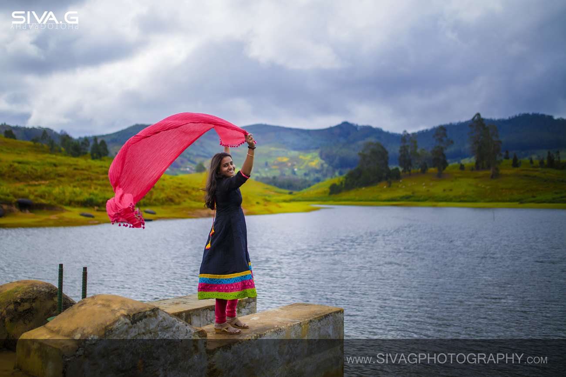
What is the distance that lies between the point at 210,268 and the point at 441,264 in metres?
20.9

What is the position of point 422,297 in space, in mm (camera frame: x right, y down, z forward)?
(5387, 4189, 16953)

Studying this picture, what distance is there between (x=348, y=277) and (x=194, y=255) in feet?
39.0

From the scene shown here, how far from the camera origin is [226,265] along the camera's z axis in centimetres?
678

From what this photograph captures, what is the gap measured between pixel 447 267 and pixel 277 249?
482 inches

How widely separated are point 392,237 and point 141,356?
37.1 meters

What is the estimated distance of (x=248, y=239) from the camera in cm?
3878

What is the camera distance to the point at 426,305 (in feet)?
51.3

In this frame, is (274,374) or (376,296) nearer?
(274,374)

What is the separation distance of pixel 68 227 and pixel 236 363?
4672 centimetres

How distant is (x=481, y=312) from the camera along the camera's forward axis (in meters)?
14.6

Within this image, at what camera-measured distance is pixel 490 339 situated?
12.0 meters

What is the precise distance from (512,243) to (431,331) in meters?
24.9

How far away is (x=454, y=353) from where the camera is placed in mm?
10898

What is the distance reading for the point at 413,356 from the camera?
35.3 ft

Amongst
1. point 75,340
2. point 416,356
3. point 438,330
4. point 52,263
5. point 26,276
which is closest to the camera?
point 75,340

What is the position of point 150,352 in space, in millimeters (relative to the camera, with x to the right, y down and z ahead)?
(-1590, 1975, 5301)

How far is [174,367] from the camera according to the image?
18.3 ft

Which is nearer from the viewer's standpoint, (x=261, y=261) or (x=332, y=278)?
(x=332, y=278)

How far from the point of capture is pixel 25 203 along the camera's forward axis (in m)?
53.8

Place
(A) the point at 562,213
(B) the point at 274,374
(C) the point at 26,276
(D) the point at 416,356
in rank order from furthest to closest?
(A) the point at 562,213 > (C) the point at 26,276 > (D) the point at 416,356 > (B) the point at 274,374

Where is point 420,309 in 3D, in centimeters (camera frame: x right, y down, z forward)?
(472, 416, 1514)

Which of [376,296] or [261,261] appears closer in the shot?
[376,296]
